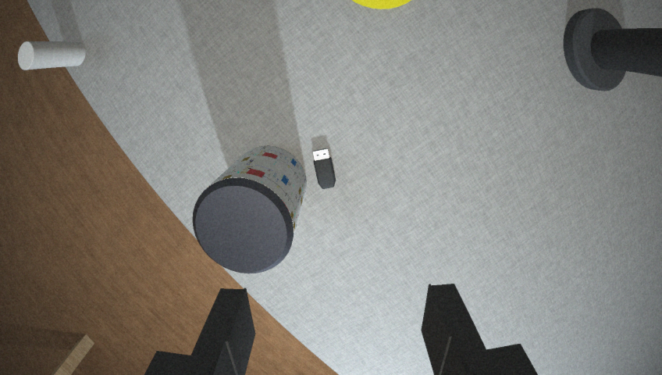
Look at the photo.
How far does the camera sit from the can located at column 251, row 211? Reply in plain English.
Around 22.0 centimetres.
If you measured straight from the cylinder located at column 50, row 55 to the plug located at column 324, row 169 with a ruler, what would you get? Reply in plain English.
~30.0 centimetres
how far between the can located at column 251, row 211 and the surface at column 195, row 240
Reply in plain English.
It's about 95.9 centimetres.
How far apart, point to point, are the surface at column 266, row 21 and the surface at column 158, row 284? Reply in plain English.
Looks like 117.3 centimetres.
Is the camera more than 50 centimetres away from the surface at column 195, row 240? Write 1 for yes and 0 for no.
1
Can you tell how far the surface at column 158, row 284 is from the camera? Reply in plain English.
Depth: 114.5 centimetres.
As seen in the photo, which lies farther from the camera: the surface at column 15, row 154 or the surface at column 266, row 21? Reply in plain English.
The surface at column 15, row 154 lies farther out.
